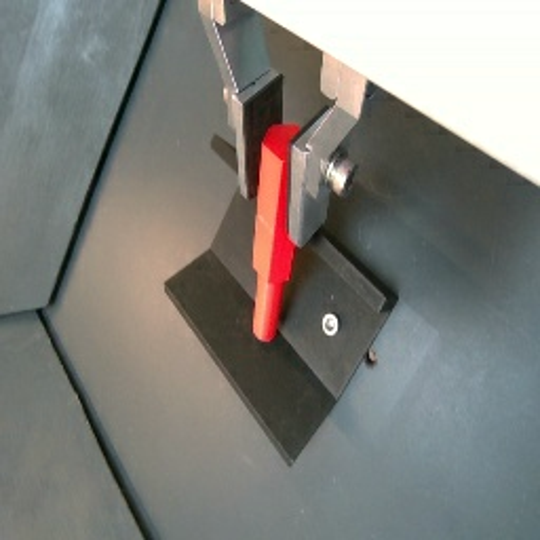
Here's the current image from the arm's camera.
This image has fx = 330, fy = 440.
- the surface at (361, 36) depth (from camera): 6.6 centimetres
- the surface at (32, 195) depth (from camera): 31.0 centimetres
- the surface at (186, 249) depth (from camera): 26.4 centimetres
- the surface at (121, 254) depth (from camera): 30.1 centimetres
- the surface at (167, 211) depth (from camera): 27.6 centimetres
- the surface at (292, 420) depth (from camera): 18.5 centimetres
